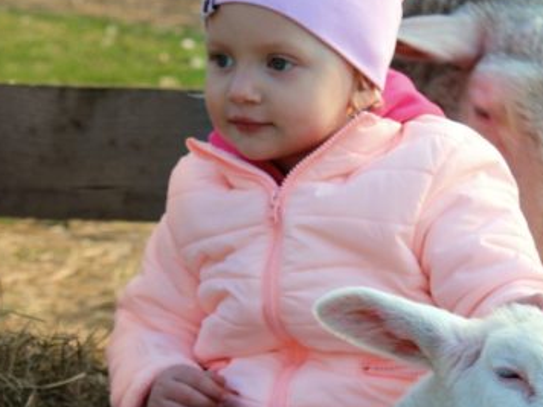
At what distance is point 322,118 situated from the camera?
3.35 metres

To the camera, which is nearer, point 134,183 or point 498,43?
point 498,43

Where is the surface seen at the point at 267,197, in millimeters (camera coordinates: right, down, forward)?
(-7, -11, 3409)

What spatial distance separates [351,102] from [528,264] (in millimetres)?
487

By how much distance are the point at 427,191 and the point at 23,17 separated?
960cm

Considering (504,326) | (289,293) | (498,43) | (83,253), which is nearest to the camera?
(504,326)

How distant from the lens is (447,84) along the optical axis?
430 cm

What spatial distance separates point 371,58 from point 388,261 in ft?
1.22

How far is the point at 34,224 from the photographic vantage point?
7591 mm

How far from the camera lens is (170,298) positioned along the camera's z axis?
3.60m

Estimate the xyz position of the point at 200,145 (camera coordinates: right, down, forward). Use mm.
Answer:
(-132, -108, 3525)

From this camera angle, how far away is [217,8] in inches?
132

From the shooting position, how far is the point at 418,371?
3.22m

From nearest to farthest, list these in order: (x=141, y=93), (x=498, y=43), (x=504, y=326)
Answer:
(x=504, y=326) → (x=498, y=43) → (x=141, y=93)

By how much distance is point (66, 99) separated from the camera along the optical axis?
550 centimetres

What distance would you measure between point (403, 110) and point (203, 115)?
2003mm

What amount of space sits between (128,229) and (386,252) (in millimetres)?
4384

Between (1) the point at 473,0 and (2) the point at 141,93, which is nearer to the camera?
(1) the point at 473,0

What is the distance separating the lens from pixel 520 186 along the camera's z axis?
4.04 m

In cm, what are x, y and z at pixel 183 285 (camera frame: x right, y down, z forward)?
(-17, 16, 360)

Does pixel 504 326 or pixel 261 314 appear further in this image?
pixel 261 314

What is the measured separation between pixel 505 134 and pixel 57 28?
27.8 ft

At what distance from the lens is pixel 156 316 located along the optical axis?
361cm
